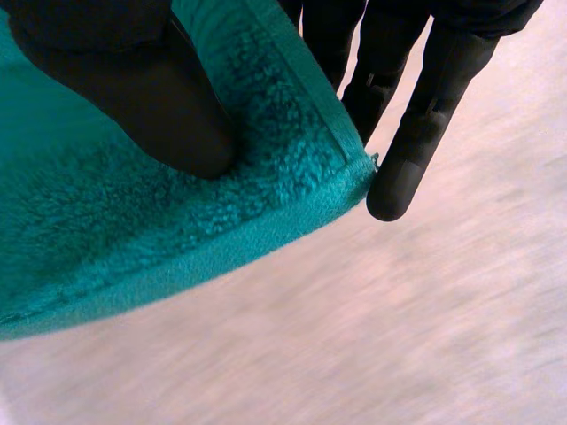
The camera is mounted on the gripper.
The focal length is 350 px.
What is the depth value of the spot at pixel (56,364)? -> Depth: 470 millimeters.
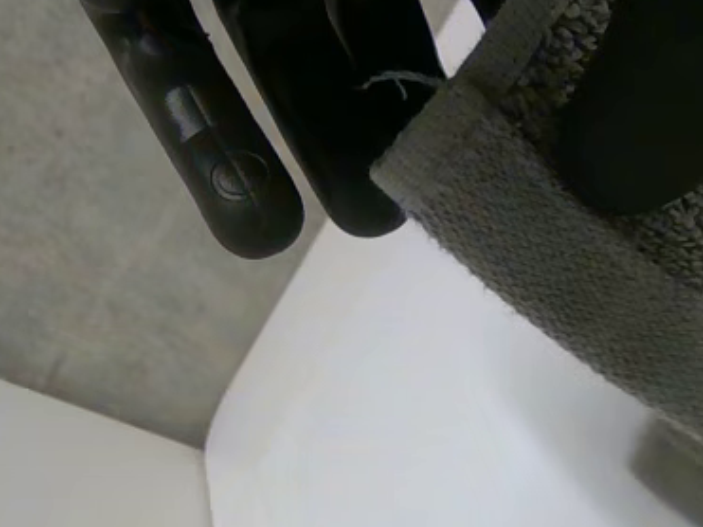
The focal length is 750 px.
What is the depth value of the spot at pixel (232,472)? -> Depth: 588 millimeters.
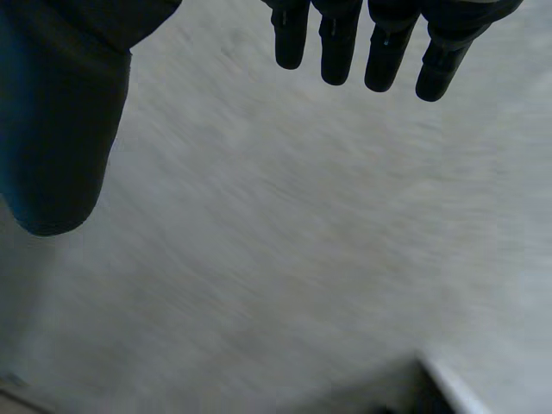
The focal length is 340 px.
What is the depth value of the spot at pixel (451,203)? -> Depth: 767 millimeters.
